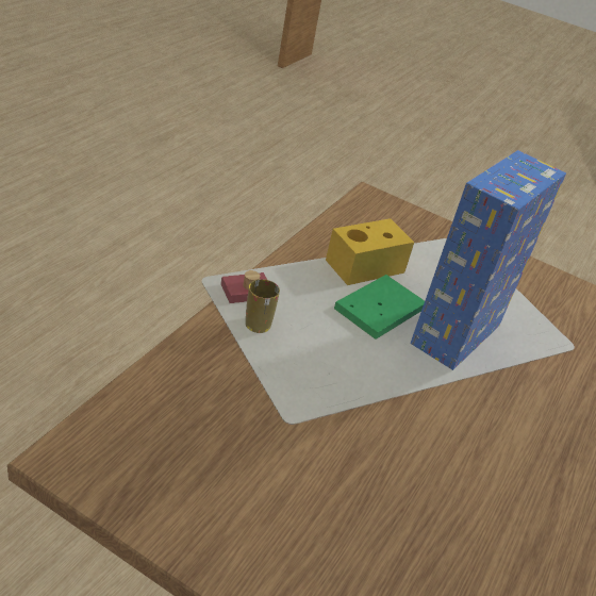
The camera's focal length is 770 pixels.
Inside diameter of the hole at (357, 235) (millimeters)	31 millimetres
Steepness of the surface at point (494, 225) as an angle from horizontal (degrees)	90°
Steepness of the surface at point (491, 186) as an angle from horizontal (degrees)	0°
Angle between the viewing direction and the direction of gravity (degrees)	52°
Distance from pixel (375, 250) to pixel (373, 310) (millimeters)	91 millimetres
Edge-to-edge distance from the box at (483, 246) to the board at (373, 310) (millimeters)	25 millimetres
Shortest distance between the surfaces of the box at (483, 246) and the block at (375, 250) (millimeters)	92 millimetres
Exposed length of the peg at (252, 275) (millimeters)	18 millimetres
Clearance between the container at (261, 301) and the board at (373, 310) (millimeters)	97 millimetres
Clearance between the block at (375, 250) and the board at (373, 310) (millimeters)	7 millimetres
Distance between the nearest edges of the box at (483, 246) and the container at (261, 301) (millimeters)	183 millimetres
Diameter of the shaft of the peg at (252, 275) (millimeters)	21 millimetres
